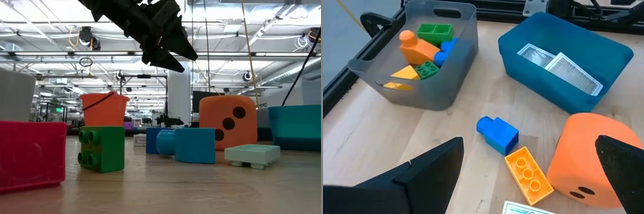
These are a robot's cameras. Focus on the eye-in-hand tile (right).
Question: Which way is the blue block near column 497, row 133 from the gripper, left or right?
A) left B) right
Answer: A)

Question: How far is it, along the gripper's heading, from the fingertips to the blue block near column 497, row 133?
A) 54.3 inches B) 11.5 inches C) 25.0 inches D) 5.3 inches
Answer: D)

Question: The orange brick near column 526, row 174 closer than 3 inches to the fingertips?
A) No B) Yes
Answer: A)

